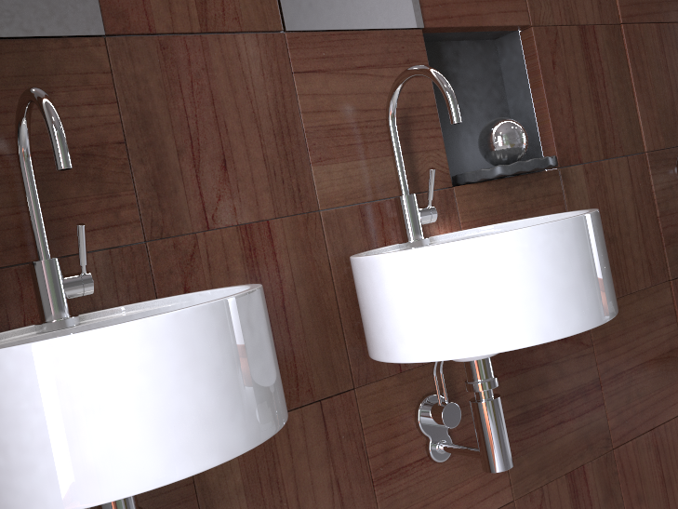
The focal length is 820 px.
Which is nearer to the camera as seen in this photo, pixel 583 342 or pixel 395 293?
pixel 395 293

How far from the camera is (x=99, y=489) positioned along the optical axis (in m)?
0.82

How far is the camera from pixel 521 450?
166 cm

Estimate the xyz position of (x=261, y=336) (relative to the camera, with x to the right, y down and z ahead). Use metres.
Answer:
(-0.09, 0.09, 0.97)

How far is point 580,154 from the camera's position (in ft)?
6.01

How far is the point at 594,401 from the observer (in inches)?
70.4

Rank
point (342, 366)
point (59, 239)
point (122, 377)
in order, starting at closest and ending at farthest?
point (122, 377), point (59, 239), point (342, 366)

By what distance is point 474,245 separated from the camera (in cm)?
115

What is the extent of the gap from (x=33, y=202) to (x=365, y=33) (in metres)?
0.69

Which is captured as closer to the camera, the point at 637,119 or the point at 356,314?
the point at 356,314

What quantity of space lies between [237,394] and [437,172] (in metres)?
0.82

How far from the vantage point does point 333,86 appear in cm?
148

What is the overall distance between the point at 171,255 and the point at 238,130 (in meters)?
0.24

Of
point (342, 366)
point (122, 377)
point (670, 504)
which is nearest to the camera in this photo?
point (122, 377)

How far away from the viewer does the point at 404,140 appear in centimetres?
156

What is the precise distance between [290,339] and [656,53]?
1.25 m

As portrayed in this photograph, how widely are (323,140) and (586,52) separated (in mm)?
775

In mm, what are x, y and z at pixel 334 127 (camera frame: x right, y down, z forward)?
(-8, -227, 1475)

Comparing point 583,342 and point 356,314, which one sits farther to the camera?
point 583,342

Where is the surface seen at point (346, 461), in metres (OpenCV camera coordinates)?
(0.01, 0.36, 1.44)

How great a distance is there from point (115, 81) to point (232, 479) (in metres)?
0.64

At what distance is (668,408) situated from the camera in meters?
1.93

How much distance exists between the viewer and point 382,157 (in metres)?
1.53
